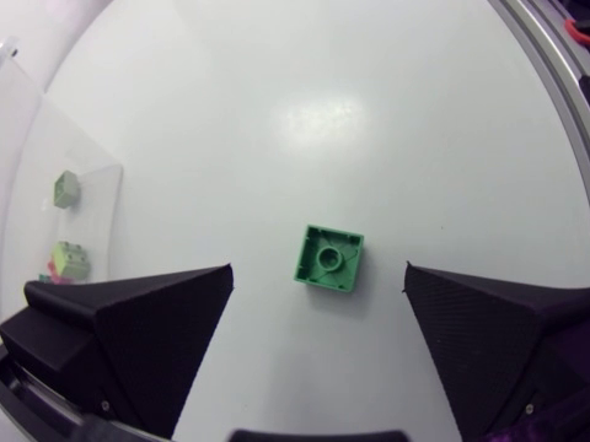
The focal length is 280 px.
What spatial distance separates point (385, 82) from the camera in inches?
7.32

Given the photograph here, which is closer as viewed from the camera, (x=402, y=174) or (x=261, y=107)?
(x=402, y=174)

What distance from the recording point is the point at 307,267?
0.155m

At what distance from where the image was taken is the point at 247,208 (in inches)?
7.51

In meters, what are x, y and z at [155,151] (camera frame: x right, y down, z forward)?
(-0.131, -0.062, 0.231)

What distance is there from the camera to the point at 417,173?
165 millimetres

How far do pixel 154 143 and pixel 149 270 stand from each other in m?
0.119

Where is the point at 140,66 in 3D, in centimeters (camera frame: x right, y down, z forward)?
(-20.9, -19.6, 28.5)

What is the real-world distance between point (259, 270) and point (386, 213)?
88 millimetres

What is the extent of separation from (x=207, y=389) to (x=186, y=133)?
0.685 feet

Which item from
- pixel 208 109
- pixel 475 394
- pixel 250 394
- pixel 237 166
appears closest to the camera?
pixel 475 394

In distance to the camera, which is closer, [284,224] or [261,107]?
[284,224]

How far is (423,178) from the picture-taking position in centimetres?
16.3

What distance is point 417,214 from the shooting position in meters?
0.160

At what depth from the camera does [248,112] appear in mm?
211

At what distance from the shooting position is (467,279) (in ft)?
0.226

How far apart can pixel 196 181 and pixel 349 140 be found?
4.77 inches

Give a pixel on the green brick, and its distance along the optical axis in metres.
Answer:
(330, 257), 0.153 metres
